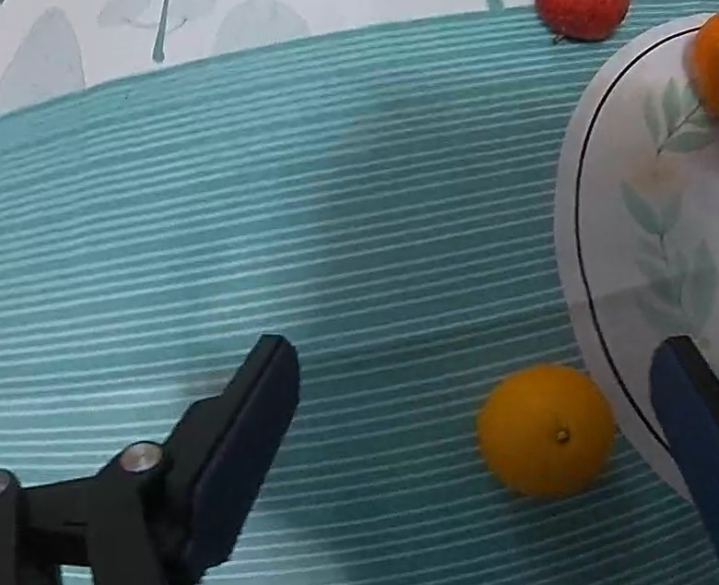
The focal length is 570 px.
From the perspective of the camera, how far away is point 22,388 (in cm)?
16.0

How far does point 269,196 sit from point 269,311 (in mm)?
35

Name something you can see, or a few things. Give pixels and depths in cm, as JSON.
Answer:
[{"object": "loose orange", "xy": [546, 431], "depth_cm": 11.0}]

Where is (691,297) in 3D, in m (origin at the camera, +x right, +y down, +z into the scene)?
(0.096, 0.004, 0.146)

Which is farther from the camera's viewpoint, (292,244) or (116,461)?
(292,244)

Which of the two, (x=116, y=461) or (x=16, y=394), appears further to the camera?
(x=16, y=394)

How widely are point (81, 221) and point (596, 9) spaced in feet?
0.599

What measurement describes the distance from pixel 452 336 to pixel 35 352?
0.132 m

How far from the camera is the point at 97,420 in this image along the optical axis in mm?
155

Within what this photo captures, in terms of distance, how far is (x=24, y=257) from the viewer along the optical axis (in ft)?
0.565

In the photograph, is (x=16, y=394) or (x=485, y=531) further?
(x=16, y=394)

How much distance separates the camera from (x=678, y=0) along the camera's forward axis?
177 mm

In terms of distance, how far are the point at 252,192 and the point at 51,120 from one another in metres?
0.094

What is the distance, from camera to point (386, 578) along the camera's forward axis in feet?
0.446

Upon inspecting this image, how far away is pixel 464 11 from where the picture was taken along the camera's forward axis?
183 millimetres

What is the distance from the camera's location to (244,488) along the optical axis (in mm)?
90

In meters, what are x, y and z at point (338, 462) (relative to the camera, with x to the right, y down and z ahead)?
(-0.007, 0.045, 0.146)

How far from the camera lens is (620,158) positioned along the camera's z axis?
16.0 cm
